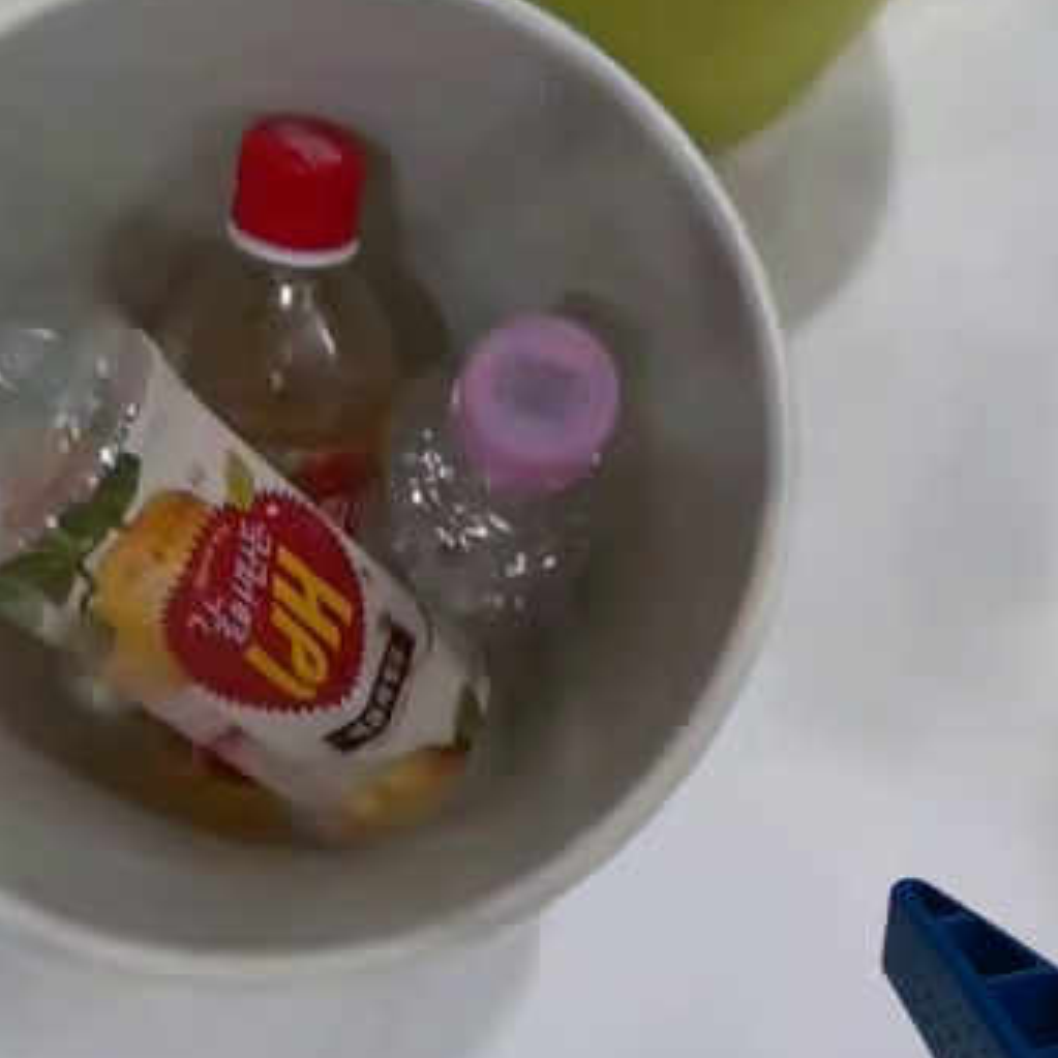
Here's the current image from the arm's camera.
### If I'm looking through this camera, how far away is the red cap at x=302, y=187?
Maybe 278 millimetres.

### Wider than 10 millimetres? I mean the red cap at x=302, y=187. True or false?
true

